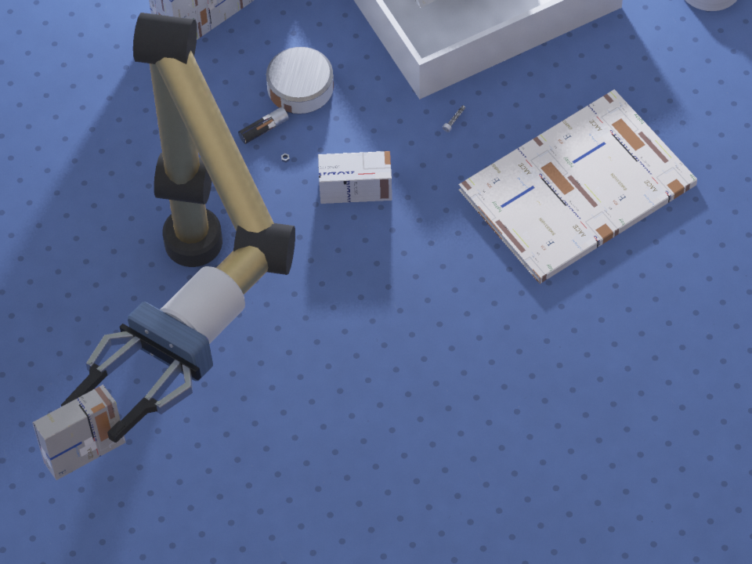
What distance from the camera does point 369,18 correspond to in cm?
321.1

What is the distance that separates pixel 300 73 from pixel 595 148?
38.5 cm

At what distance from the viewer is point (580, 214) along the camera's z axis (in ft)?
10.017

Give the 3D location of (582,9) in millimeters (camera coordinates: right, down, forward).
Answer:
(265, -350, 3182)

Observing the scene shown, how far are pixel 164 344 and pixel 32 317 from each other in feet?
1.404

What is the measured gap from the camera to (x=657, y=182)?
3075 mm

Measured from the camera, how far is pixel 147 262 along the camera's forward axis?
304.5 cm

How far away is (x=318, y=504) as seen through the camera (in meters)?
2.875

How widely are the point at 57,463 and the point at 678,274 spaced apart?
0.858m

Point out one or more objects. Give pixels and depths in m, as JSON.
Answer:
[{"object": "box", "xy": [355, 177], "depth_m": 3.041}, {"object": "battery", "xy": [263, 125], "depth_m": 3.124}]

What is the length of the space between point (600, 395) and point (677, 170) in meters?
0.327

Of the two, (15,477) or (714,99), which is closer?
(15,477)

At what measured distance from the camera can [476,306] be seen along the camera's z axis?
9.860ft

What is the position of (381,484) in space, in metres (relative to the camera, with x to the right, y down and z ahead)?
(0.006, 0.236, 2.887)

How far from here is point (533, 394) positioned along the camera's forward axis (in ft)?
9.657

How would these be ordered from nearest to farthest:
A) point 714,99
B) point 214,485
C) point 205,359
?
point 205,359 < point 214,485 < point 714,99

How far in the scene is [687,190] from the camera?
3083mm
